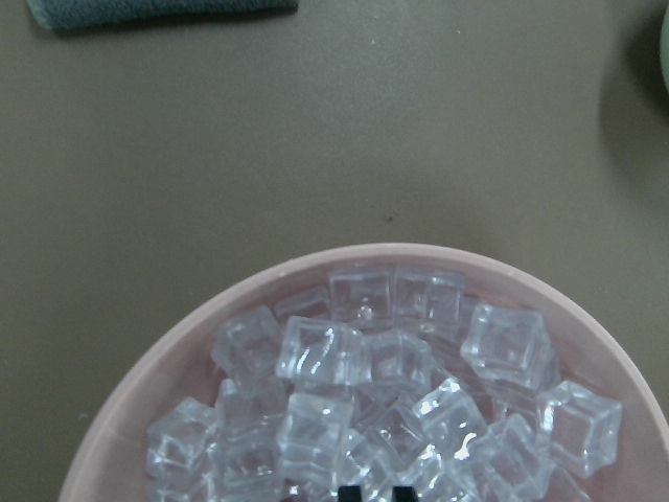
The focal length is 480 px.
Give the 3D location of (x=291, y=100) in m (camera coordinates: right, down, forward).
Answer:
(-0.022, -0.074, 0.242)

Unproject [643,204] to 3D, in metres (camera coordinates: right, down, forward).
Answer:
(0.171, -0.025, 0.268)

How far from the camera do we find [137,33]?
232 mm

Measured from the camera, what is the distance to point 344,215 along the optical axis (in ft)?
0.804

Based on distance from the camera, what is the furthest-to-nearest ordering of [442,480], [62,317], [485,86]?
[485,86] > [62,317] > [442,480]

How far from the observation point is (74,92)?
22.8 centimetres

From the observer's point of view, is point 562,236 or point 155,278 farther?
point 562,236

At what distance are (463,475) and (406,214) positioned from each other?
12.8 centimetres

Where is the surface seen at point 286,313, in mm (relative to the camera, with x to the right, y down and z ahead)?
(-18, 24, 179)

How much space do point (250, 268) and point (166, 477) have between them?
0.332 feet

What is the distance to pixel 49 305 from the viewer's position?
22.5 centimetres

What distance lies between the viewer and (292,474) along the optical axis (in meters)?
0.161

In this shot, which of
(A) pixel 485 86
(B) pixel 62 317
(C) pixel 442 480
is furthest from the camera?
(A) pixel 485 86

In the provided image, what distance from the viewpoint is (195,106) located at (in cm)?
23.6

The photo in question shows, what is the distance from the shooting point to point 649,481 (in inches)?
6.68

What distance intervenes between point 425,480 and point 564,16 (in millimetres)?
248

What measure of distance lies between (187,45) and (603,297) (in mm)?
254

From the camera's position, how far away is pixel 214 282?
0.236 m

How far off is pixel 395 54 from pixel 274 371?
172 millimetres

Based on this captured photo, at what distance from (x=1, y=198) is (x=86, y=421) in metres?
0.111

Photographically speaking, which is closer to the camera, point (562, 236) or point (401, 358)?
point (401, 358)

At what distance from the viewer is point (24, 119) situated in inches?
8.85

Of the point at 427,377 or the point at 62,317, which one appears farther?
the point at 62,317
